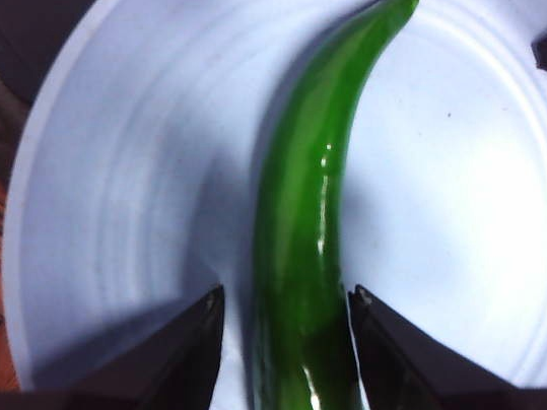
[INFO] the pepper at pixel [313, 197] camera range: 0.122 meters.
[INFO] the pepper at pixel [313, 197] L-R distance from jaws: Right: 0.007 meters.
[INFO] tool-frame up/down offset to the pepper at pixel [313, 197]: Up: 0.032 meters.
